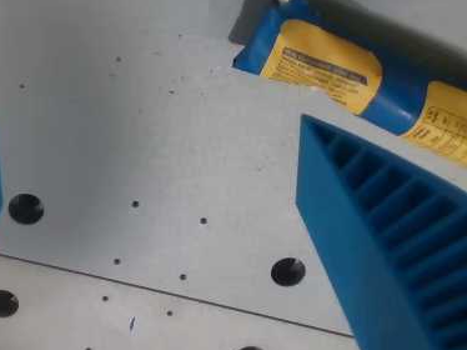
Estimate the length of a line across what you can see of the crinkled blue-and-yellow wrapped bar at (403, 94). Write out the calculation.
Actual size ≈ 3.2 cm
Edge pixels: (388, 130), (417, 62)
Size in pixels = √((417 − 388)² + (130 − 62)²) = 74 px
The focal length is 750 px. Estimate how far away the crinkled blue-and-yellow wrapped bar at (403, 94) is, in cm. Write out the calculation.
Depth = focal length × actual size / size in pixels = 750 × 3.2 / 74 = 32.4 cm
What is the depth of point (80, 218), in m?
0.39
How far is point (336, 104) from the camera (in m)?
0.36
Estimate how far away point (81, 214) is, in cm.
38.5
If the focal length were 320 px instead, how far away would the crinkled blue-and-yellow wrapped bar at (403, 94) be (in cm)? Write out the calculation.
Depth = focal length × actual size / size in pixels = 320 × 3.2 / 74 = 13.8 cm
